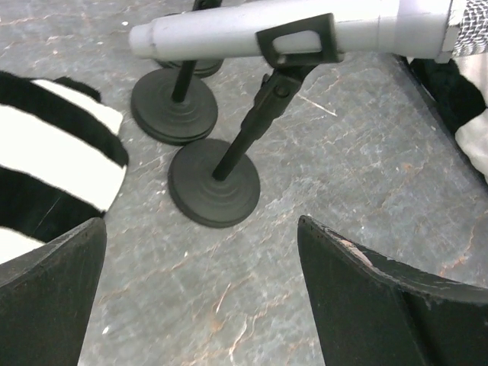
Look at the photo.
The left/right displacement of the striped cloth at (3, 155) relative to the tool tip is 0.19 m left.
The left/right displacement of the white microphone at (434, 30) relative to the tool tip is 0.11 m right.
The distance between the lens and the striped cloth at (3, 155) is 0.31 m.
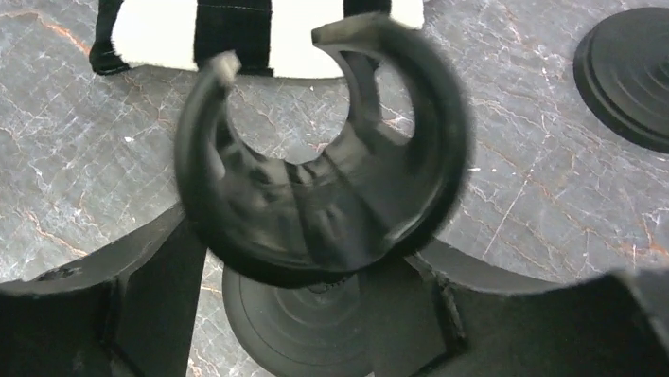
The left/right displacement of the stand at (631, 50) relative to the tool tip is 0.24 m right.
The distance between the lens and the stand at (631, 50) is 0.28 m.
